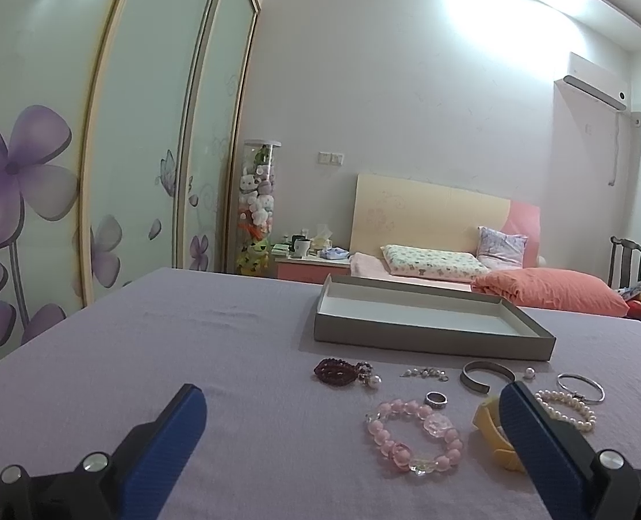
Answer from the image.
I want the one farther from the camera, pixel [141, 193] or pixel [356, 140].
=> That's pixel [356, 140].
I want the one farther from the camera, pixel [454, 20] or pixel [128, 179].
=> That's pixel [454, 20].
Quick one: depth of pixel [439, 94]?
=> The camera is 234 cm from pixel [439, 94].
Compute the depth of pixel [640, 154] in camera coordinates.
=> Maybe 220 cm.
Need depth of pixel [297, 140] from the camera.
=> 243 cm.
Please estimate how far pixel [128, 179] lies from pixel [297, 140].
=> It's about 151 cm.
